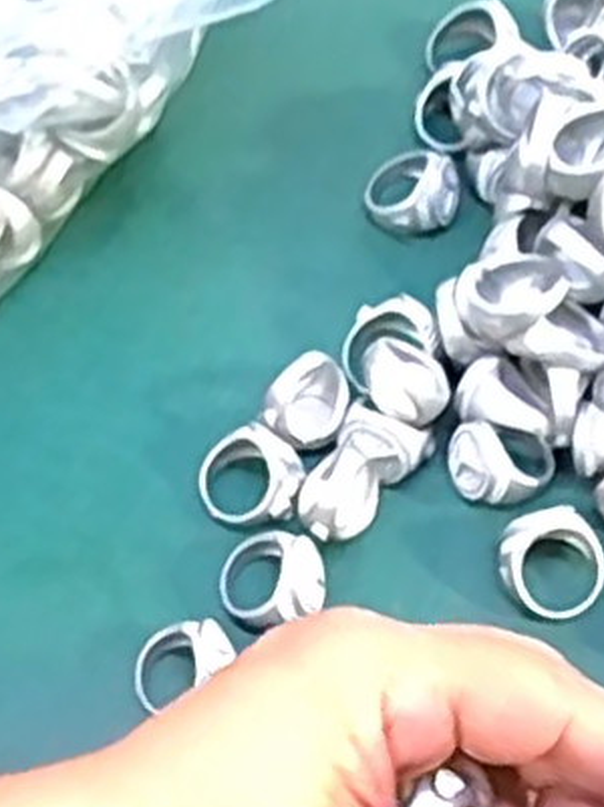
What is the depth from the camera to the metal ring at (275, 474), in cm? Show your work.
Edge pixels: (251, 421), (251, 527)
True size across the view ≈ 2.7 cm
Size in pixels = 527 - 421 = 106 px
Focal length ≈ 1260 px
Distance = focal length · true size / size in pixels = 1260 · 2.7 / 106 = 32.1 cm
